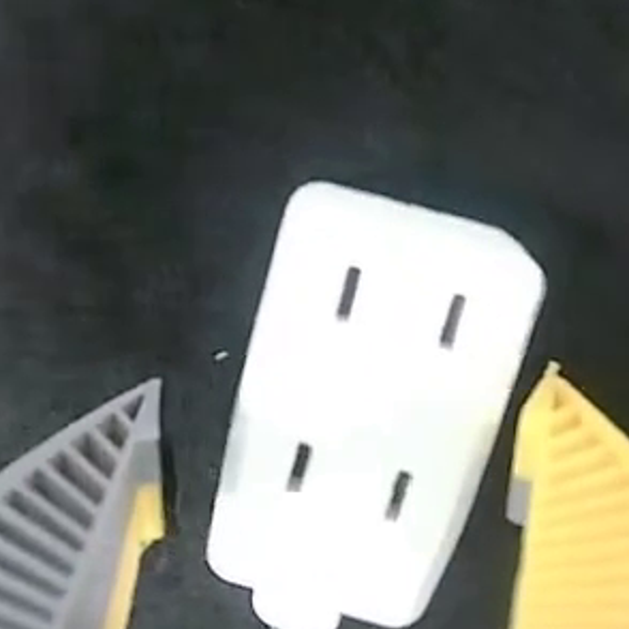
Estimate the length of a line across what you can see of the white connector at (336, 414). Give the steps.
True size ≈ 3.0 cm
Endpoints: (241, 389), (489, 455)
Size in the image = sqrt((489 - 241)^2 + (455 - 389)^2) = 257 px
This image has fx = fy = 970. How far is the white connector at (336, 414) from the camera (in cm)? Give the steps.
Depth = focal length * true size / size in the image = 970 * 3.0 / 257 = 11.3 cm
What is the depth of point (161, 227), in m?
0.139
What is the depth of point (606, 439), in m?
0.115
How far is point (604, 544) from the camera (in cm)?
9.8
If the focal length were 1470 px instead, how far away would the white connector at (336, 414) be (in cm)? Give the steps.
Depth = focal length * true size / size in the image = 1470 * 3.0 / 257 = 17.2 cm
